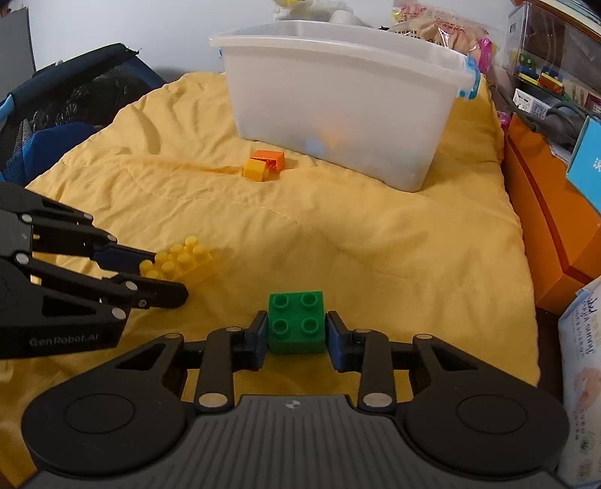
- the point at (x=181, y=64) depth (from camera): 0.80 metres.
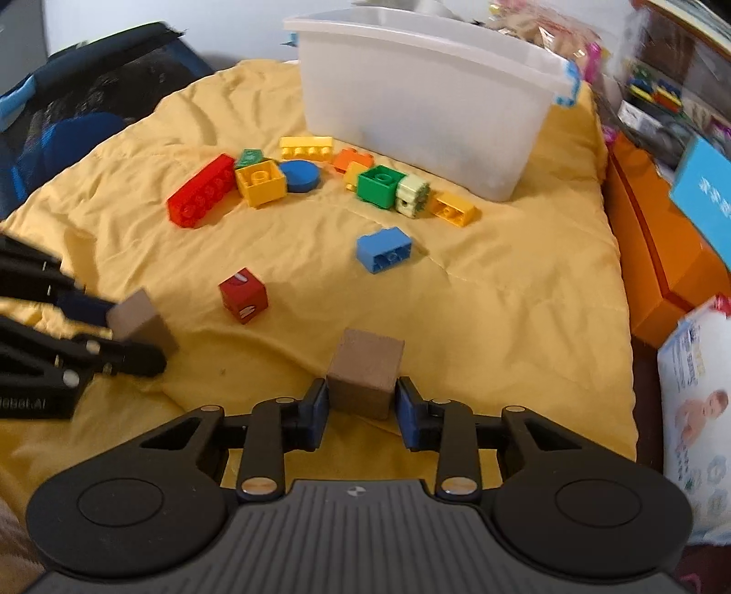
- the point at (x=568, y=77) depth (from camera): 0.18 metres.
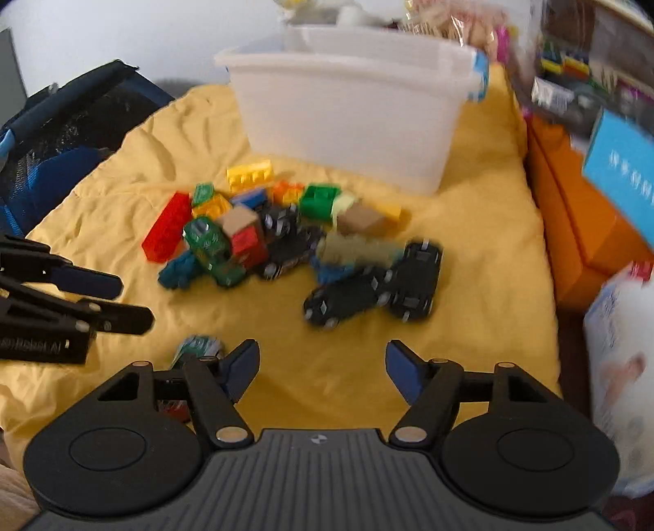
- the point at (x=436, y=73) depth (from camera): 0.18 metres.
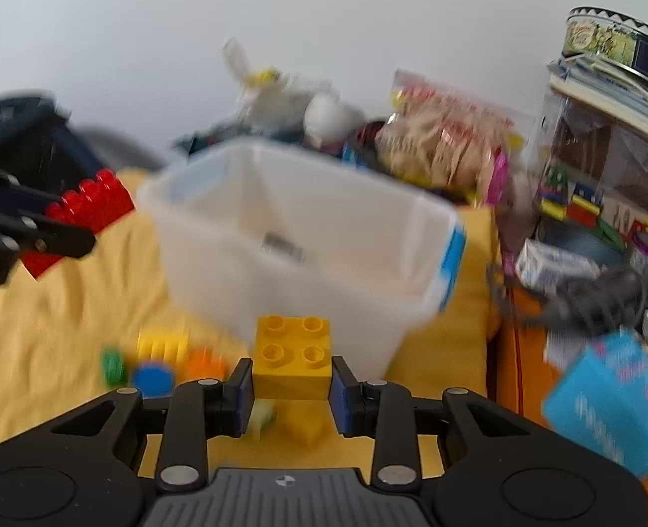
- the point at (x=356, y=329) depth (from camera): 0.26 metres.
